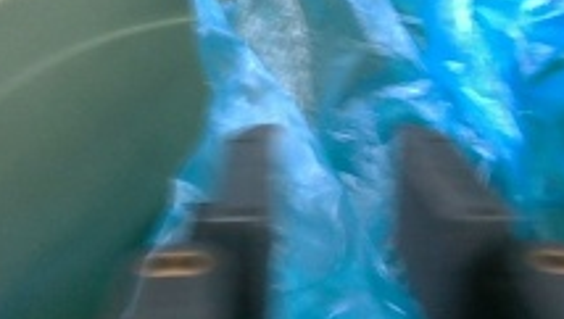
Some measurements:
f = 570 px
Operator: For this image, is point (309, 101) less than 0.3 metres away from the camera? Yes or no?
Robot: Yes
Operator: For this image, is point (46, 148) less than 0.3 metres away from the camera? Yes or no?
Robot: Yes
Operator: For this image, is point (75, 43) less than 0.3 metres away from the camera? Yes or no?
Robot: Yes
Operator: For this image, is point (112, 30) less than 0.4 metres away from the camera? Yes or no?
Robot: Yes
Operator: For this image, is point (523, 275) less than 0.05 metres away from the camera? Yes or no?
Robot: No
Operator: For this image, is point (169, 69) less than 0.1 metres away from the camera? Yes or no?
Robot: No
